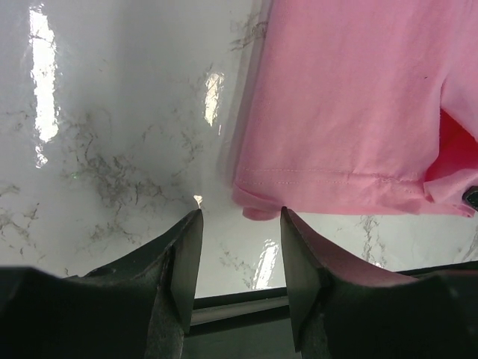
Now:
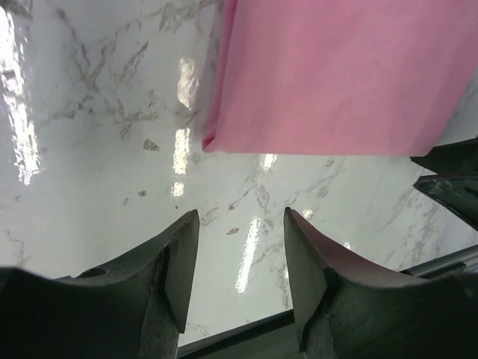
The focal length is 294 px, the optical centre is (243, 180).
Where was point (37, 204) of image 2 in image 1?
out of view
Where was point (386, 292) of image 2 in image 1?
on the gripper
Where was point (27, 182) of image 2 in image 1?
out of view
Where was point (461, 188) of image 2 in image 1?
out of view
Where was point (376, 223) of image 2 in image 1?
out of view
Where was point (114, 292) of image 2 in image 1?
on the gripper
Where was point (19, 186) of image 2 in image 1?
out of view
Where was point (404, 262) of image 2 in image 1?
out of view
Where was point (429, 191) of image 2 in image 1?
out of view
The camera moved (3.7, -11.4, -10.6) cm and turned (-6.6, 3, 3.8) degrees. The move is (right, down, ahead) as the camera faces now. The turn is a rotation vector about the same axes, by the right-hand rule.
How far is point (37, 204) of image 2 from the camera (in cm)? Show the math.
In image 1: out of view, so can't triangulate
Depth ≈ 16.4 cm
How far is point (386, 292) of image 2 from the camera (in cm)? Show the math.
In image 1: it moves with the camera, so can't triangulate
Depth ≈ 4.3 cm
